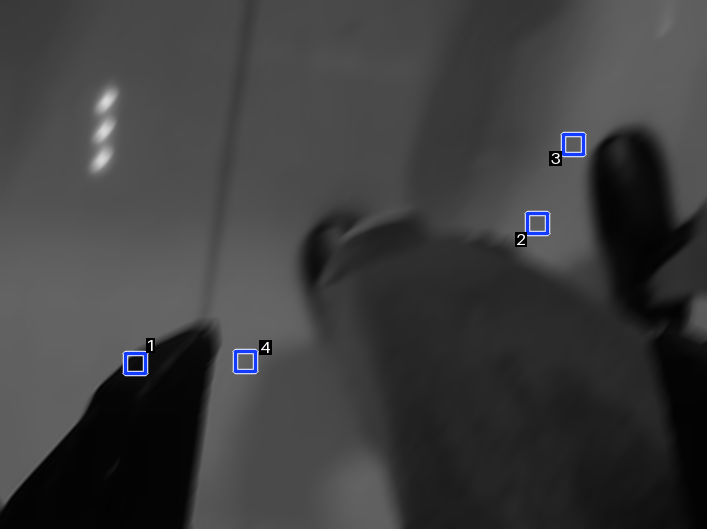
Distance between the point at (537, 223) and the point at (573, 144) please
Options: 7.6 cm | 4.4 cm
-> 7.6 cm
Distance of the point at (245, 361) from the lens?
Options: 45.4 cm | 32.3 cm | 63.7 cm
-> 63.7 cm
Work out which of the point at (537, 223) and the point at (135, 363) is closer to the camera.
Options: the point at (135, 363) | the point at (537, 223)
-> the point at (135, 363)
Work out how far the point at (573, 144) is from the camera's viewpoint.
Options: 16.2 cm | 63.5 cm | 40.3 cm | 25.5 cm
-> 63.5 cm
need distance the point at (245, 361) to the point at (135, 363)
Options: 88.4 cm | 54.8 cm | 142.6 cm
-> 54.8 cm
